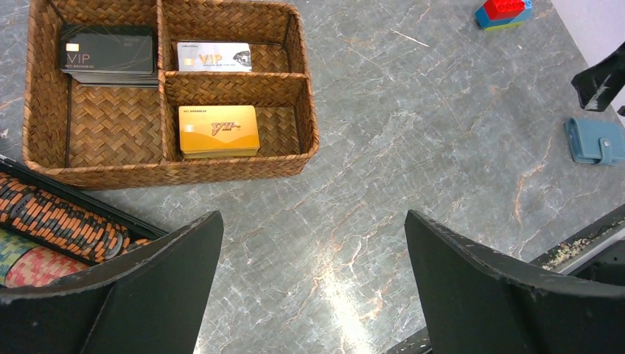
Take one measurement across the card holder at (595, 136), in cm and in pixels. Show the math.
Real size ≈ 7.8 cm
Opposite edges: (593, 164), (596, 121)
Size in the image = √((596 - 593)² + (164 - 121)²) = 43 px
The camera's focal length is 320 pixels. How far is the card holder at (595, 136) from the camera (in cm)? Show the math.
Distance from the camera = focal length × real size / size in the image = 320 × 7.8 / 43 = 58.0 cm
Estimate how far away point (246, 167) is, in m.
0.328
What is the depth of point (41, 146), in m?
0.285
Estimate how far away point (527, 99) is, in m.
0.550
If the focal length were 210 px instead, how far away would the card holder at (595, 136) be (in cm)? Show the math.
Distance from the camera = focal length × real size / size in the image = 210 × 7.8 / 43 = 38.1 cm
